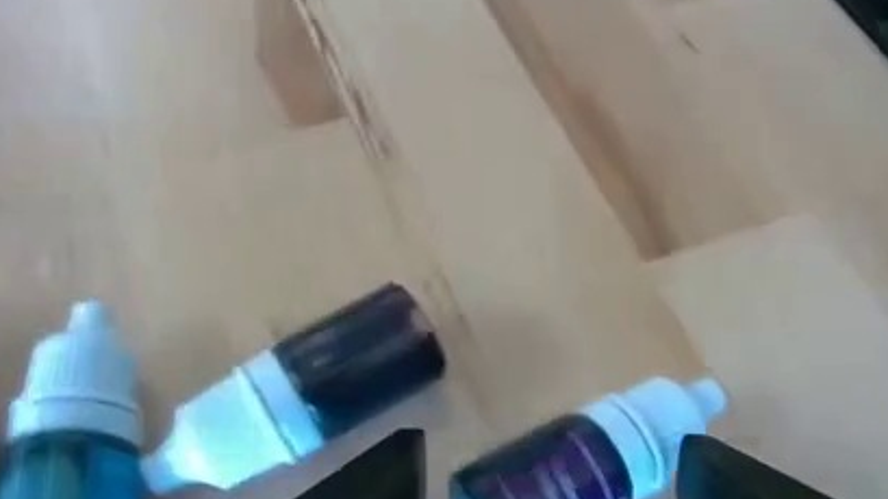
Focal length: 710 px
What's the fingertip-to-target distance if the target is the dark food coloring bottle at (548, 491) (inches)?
0.3 inches
